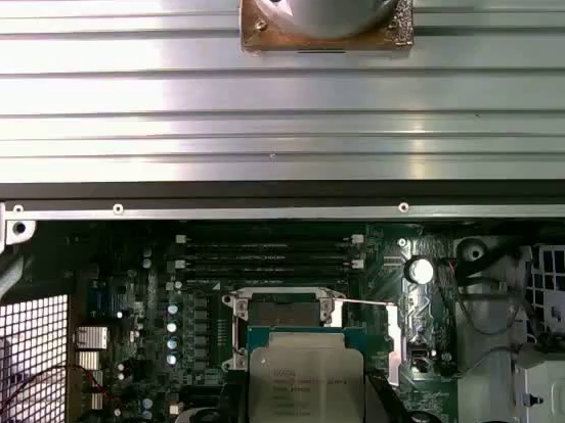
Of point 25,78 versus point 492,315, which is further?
point 25,78

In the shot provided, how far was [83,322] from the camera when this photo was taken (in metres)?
0.316

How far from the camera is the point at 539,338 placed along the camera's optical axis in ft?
0.969

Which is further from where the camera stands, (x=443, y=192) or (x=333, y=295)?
(x=333, y=295)

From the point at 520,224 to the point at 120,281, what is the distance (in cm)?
34.8

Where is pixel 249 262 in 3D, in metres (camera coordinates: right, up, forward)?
(-0.028, -0.043, 0.339)

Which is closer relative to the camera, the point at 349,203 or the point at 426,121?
the point at 349,203

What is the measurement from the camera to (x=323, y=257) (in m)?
0.338

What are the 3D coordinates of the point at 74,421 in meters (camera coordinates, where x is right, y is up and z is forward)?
(-0.160, -0.162, 0.301)

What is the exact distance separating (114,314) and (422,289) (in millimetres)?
259

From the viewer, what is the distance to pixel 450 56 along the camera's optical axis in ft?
1.239

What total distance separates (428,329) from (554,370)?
94 millimetres

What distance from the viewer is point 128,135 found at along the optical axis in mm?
375

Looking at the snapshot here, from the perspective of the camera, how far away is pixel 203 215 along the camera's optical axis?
0.640 ft

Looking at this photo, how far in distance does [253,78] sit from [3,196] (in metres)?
0.243

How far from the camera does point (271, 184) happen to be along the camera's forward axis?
196 mm

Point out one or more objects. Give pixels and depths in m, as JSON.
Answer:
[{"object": "cpu", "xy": [305, 396], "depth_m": 0.149}]

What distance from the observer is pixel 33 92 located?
380 mm
